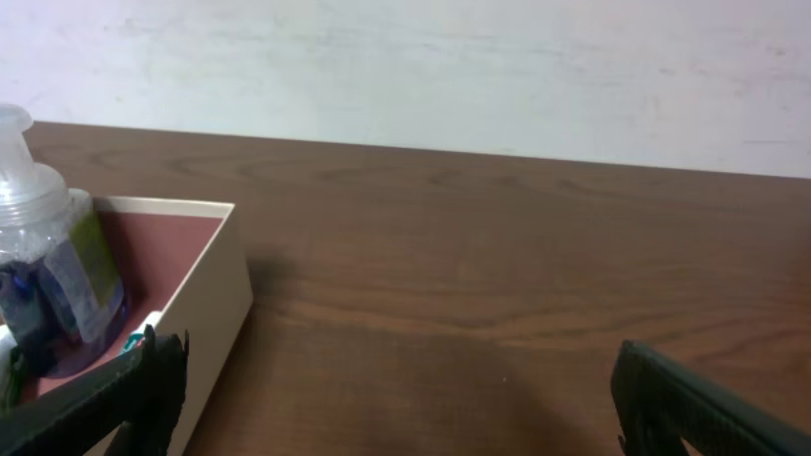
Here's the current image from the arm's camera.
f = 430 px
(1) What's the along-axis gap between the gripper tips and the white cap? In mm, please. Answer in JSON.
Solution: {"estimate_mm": 149}
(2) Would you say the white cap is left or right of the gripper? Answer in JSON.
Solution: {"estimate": "left"}
